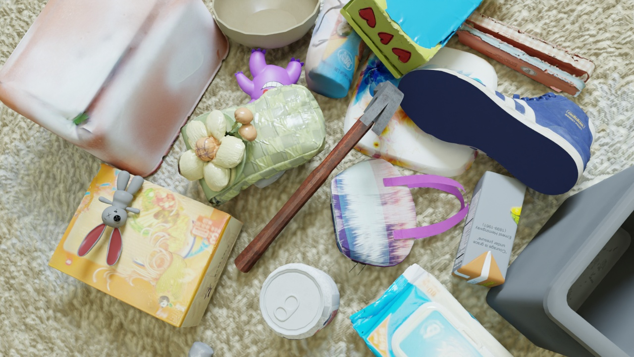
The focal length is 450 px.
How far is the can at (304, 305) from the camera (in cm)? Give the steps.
Edge pixels: (259, 301), (339, 301)
Real size: about 9.2 cm
Size in pixels = 339 - 259 = 80 px
Depth = focal length * real size / size in pixels = 450 * 9.2 / 80 = 51.8 cm
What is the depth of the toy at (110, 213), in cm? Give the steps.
Edge pixels: (142, 177), (107, 264)
Real size: about 11.2 cm
Size in pixels = sqrt((142 - 107)^2 + (264 - 177)^2) = 94 px
Depth = focal length * real size / size in pixels = 450 * 11.2 / 94 = 53.6 cm
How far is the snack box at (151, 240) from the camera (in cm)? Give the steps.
Edge pixels: (75, 212), (219, 278)
Real size: about 20.6 cm
Size in pixels = sqrt((219 - 75)^2 + (278 - 212)^2) = 158 px
Depth = focal length * real size / size in pixels = 450 * 20.6 / 158 = 58.7 cm
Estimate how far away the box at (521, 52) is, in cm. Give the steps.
Edge pixels: (461, 27), (586, 81)
Real size: about 18.3 cm
Size in pixels = sqrt((586 - 461)^2 + (81 - 27)^2) = 136 px
Depth = focal length * real size / size in pixels = 450 * 18.3 / 136 = 60.6 cm
